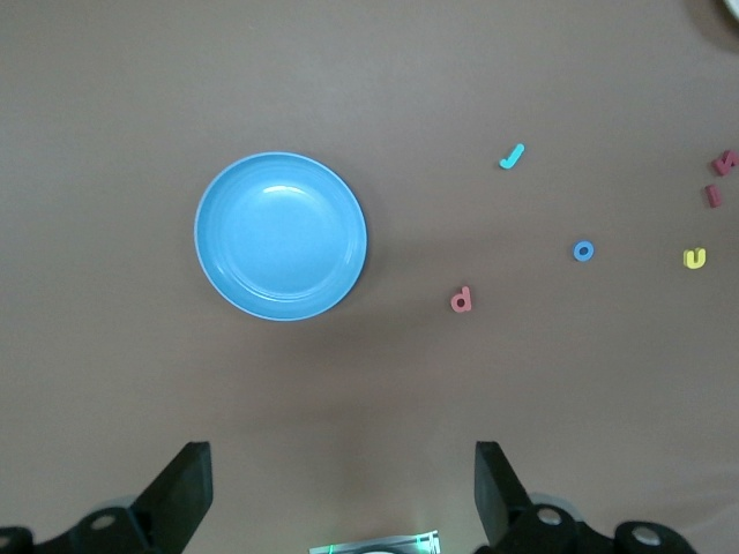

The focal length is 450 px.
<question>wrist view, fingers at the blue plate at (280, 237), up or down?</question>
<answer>Up.</answer>
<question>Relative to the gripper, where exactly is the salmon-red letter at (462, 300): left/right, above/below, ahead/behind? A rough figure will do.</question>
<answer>12cm to the right / 0cm up / 40cm forward.</answer>
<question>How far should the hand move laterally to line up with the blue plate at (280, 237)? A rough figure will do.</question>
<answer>10cm to the left.</answer>
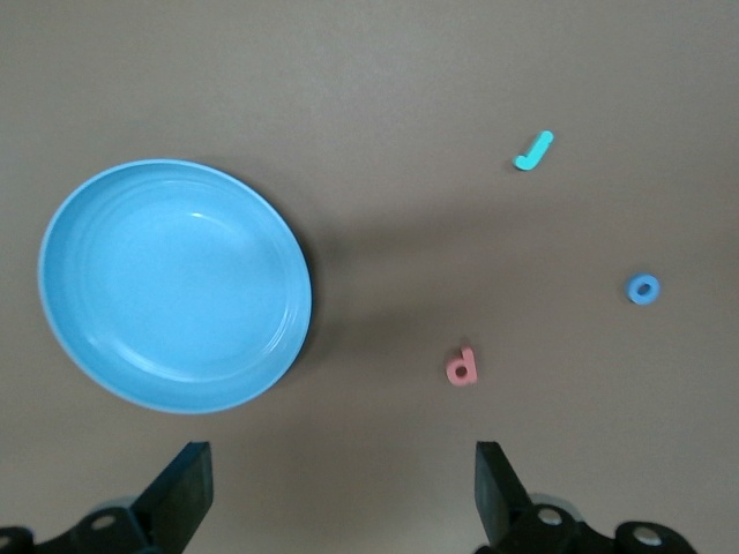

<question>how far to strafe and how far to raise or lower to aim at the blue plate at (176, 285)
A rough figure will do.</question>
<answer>14cm to the left / 4cm up.</answer>
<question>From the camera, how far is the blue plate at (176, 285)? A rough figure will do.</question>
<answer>~35cm.</answer>
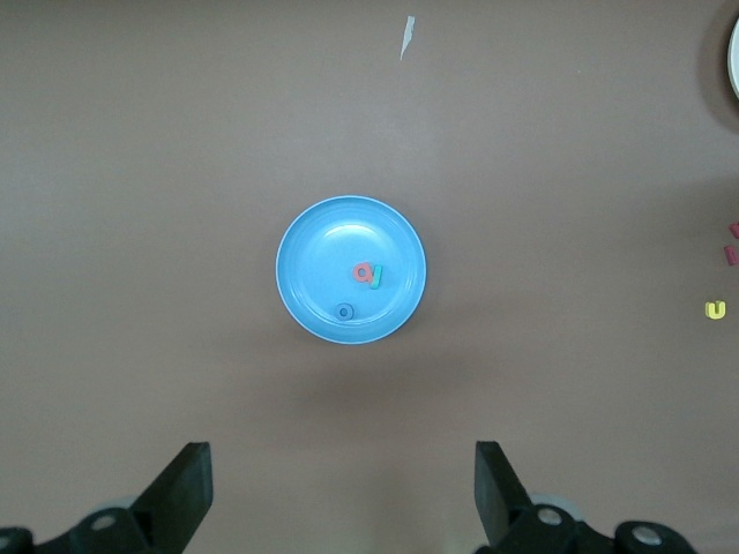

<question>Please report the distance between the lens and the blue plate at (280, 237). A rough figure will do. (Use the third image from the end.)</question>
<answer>~53cm.</answer>
